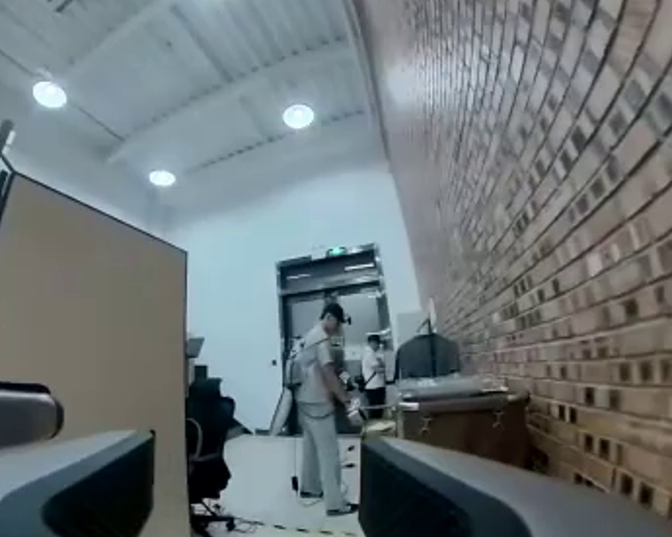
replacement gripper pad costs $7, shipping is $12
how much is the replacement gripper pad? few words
$7 per pad
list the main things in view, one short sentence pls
There are two people, a brick-patterned wall, a tan partition, an office chair, a doorway, ceiling lights and gripper jaws.
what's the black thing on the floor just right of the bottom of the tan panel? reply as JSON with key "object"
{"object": "office chair"}
From the camera's point of view, is the spot at [466, 281] or the spot at [515, 331] farther away?
The spot at [466, 281].
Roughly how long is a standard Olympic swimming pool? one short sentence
An Olympic swimming pool is 50 metres long.
What's the distance to the spot at [149, 156] from the camera position?
541 centimeters.
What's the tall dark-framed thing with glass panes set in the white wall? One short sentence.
It's a doorway with a dark frame and glass panes.
Which one is less deep in the scene, the spot at [281, 477] or the distant person at pixel [316, 403]?
The distant person at pixel [316, 403].
If I'm looking through this camera, how far away is the spot at [172, 201]?
637 centimeters.
